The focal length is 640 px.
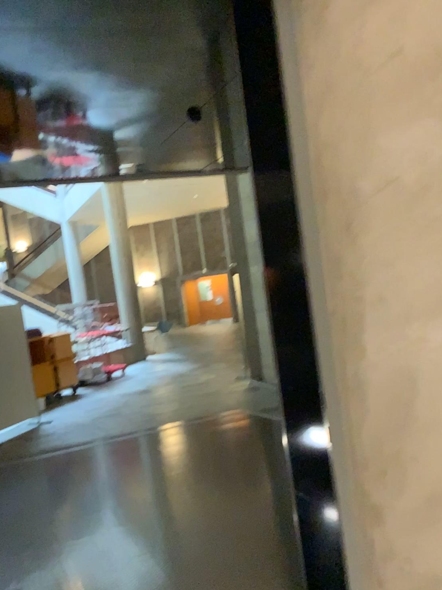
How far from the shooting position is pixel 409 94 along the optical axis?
1512 millimetres

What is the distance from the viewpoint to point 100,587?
3.19 metres

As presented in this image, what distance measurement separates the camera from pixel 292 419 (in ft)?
6.99

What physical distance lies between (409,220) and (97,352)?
1.06 meters

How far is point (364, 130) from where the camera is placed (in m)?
1.63

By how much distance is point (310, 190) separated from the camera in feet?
5.90

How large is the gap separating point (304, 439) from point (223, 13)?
1457 millimetres

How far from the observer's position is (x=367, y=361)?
67.5 inches

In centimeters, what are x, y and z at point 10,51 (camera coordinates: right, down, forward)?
(-87, -100, 269)

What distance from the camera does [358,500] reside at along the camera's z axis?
1798 millimetres

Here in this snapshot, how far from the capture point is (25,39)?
2.63 metres

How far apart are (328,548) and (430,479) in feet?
1.67

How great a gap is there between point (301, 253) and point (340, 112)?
0.41 m

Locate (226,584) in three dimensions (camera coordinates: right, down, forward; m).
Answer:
(0.03, 1.40, 3.05)

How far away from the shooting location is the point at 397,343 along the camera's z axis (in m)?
1.63

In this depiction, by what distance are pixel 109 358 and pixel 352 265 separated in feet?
2.77

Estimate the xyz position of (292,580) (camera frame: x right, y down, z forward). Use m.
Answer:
(0.34, 1.37, 3.01)
